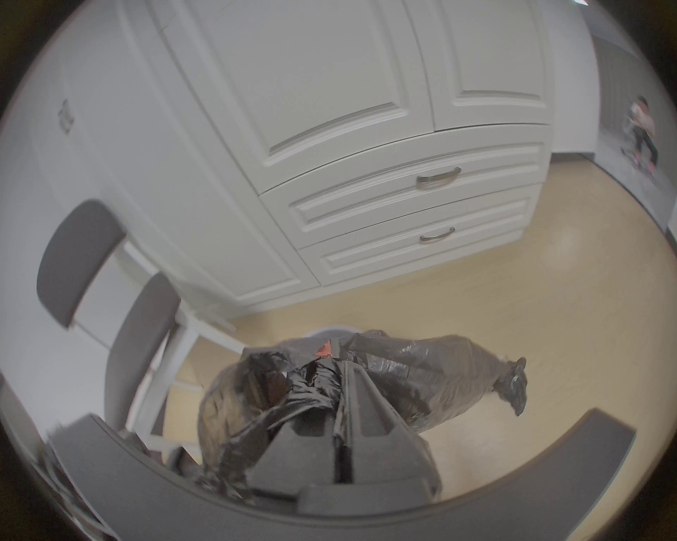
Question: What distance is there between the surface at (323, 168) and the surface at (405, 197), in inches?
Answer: 8.0 inches.

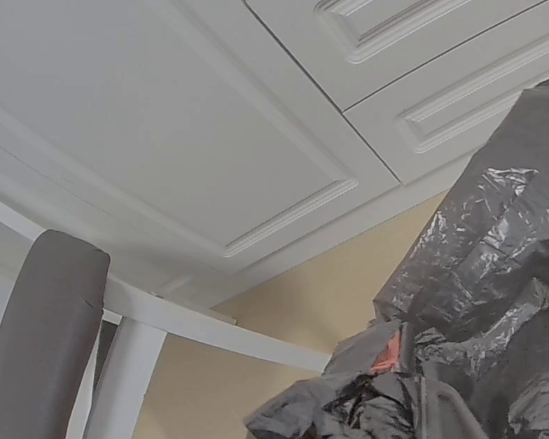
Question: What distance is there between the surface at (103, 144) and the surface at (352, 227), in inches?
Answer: 16.8 inches.

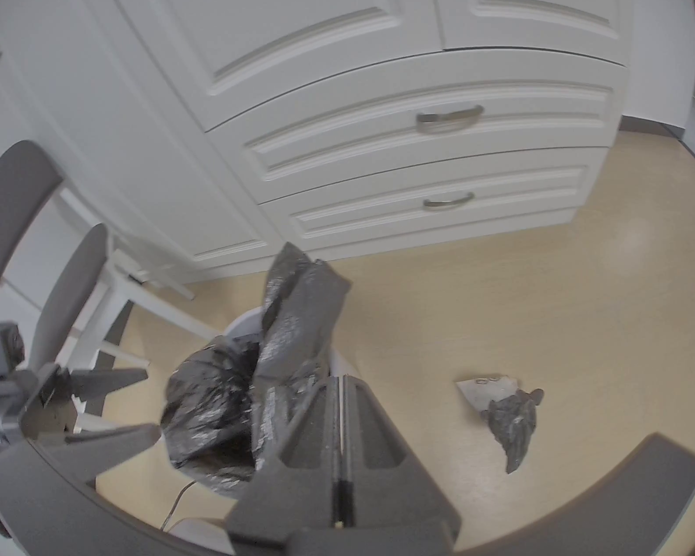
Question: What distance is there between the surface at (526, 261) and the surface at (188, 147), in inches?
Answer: 31.4 inches.

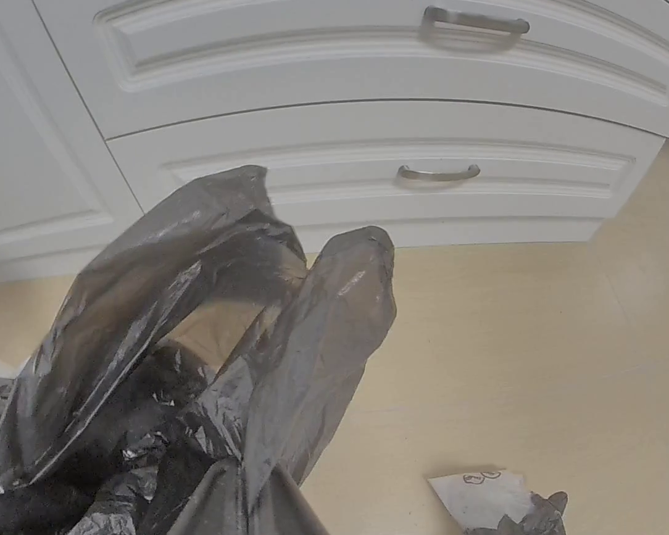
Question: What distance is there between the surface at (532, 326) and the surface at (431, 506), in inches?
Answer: 12.2 inches.

